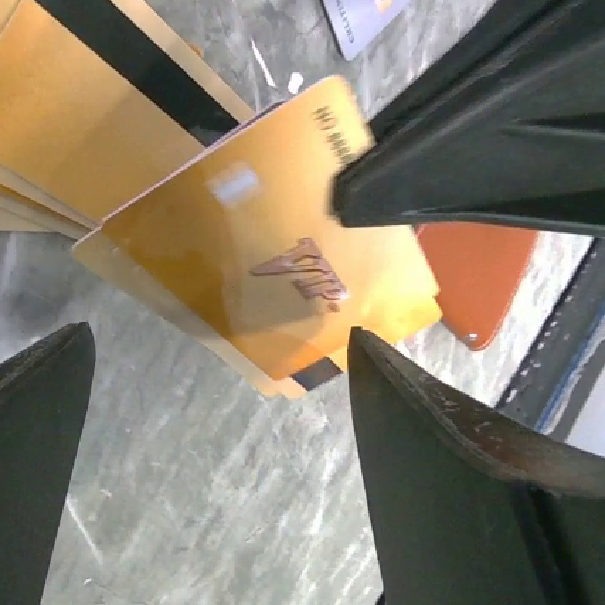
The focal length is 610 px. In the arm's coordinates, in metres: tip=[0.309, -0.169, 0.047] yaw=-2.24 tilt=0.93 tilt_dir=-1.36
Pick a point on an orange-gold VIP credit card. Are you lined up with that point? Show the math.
Orange-gold VIP credit card: pixel (284, 278)
Spot straight below the gripper: (218, 340)
Error right in the image ≈ 0.009 m
Error up in the image ≈ 0.016 m
Image right, in the arm's axes = (cos(yaw), sin(yaw)) = (cos(-2.24), sin(-2.24)) = (-0.620, -0.784)
Image up, in the arm's axes = (-sin(yaw), cos(yaw)) = (0.784, -0.620)
Move = error right · image right + error up · image up = 0.009 · (-0.620, -0.784) + 0.016 · (0.784, -0.620) = (0.007, -0.017) m
Target = tip + move = (0.309, -0.169) + (0.007, -0.017) = (0.316, -0.186) m
Length of the move = √(0.007² + (-0.017)²) = 0.018 m
Lined up (within 0.02 m)? 0.018 < 0.02, so yes
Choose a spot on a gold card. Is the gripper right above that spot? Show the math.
Gold card: pixel (92, 105)
Spot straight below the gripper: (218, 340)
Error right in the image ≈ -0.016 m
Error up in the image ≈ 0.055 m
Image right, in the arm's axes = (cos(yaw), sin(yaw)) = (cos(-2.24), sin(-2.24)) = (-0.620, -0.784)
Image up, in the arm's axes = (-sin(yaw), cos(yaw)) = (0.784, -0.620)
Move = error right · image right + error up · image up = -0.016 · (-0.620, -0.784) + 0.055 · (0.784, -0.620) = (0.053, -0.022) m
Target = tip + move = (0.309, -0.169) + (0.053, -0.022) = (0.362, -0.191) m
Length of the move = √(0.053² + (-0.022)²) = 0.057 m
Lined up (within 0.02 m)? 0.057 ≥ 0.02, so no
